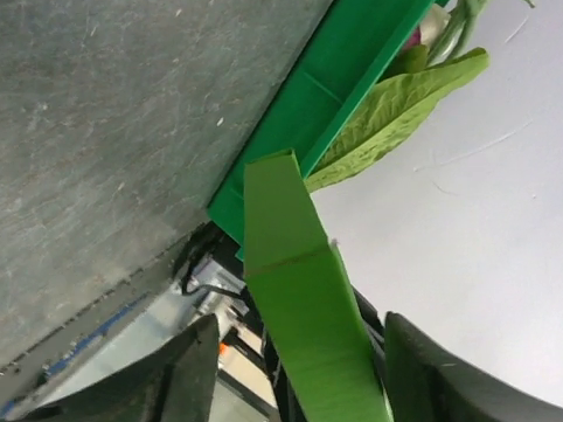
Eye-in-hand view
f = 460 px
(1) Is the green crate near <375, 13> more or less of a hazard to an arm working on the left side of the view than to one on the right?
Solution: less
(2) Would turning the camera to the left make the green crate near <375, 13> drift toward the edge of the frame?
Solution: yes
